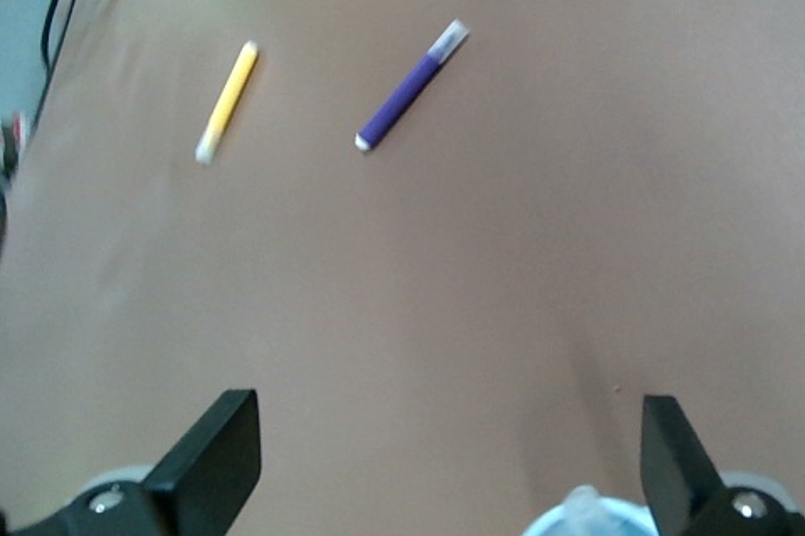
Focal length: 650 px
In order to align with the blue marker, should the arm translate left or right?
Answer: left
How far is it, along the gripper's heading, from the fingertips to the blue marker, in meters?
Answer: 0.390 metres
